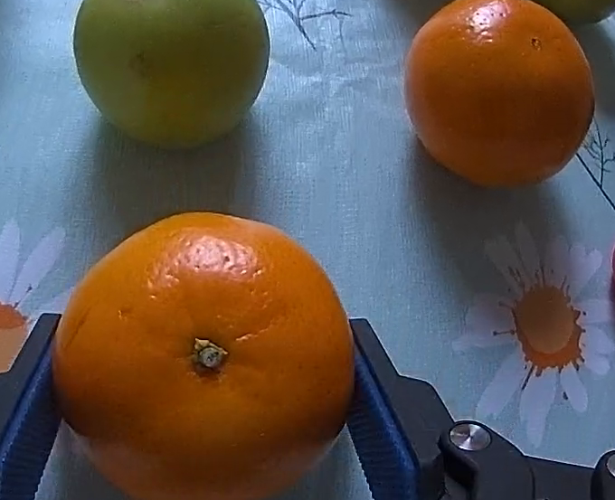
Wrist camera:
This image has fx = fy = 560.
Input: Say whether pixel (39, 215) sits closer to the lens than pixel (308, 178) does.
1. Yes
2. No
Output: 1.
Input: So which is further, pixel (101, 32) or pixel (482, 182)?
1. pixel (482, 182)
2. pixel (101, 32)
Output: 1.
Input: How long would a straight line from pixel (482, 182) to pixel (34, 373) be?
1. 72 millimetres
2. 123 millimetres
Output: 2.
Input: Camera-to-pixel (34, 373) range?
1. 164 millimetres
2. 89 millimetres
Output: 2.
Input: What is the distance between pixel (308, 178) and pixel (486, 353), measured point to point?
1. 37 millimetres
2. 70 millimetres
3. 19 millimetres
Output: 2.
